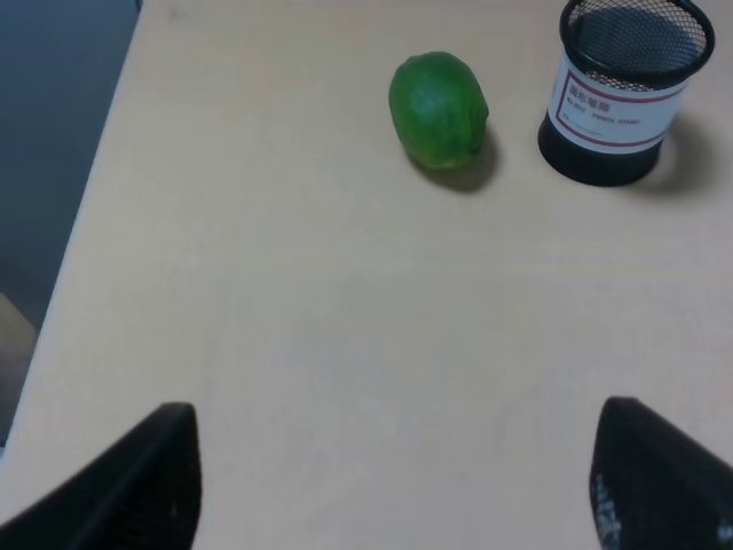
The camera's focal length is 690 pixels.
Along the gripper's own axes, the lime is offset from the fingertips by 3.7 centimeters to the right, 0.8 centimeters up and 31.0 centimeters forward.
